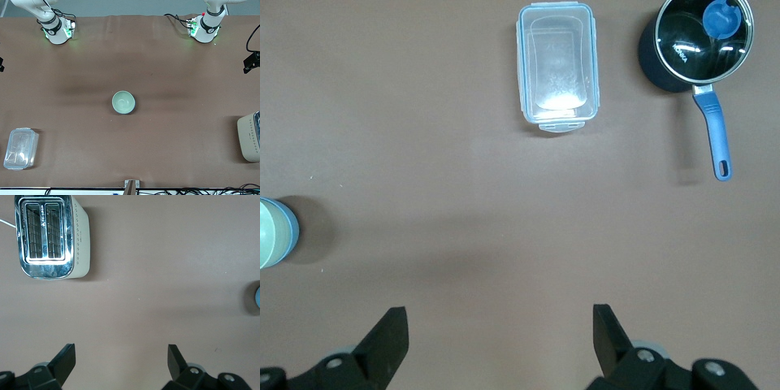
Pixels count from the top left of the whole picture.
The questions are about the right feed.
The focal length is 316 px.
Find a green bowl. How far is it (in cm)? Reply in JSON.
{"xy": [267, 231], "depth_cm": 54.2}
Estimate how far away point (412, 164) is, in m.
0.619
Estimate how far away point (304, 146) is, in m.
0.611
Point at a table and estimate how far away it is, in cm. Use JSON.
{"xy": [499, 329], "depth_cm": 65.0}
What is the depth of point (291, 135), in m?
0.609
